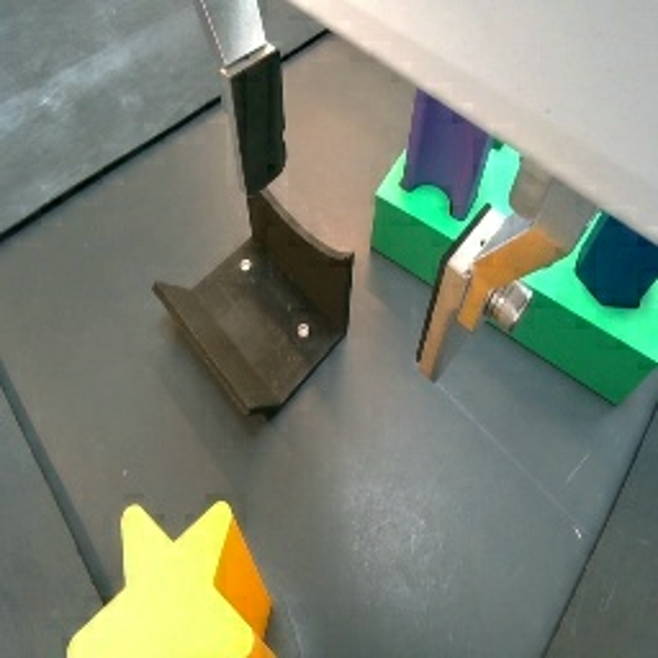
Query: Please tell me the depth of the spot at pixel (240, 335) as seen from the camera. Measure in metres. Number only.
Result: 0.335
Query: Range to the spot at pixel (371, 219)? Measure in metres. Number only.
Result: 0.404
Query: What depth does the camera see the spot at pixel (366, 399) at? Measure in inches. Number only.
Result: 12.5
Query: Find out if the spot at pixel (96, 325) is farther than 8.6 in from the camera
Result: yes
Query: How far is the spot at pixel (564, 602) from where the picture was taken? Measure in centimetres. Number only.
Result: 25.6
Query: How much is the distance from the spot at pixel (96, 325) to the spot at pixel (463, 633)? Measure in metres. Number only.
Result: 0.335
